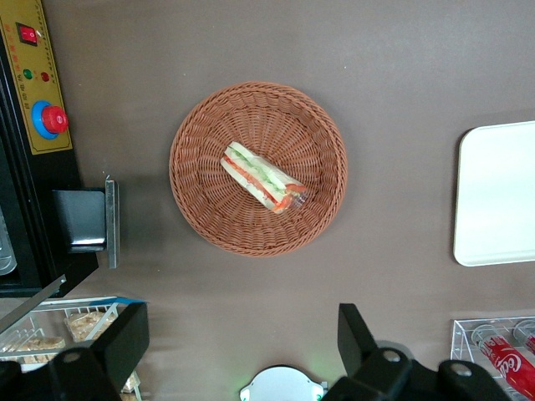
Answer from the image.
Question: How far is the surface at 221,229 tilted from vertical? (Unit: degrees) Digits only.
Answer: 38

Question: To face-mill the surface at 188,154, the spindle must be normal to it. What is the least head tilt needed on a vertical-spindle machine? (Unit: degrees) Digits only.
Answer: 57

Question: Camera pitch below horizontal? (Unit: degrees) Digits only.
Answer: 73

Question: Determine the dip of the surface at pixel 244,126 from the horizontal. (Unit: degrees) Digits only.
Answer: 2

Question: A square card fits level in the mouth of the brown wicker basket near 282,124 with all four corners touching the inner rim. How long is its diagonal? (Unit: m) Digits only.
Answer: 0.27

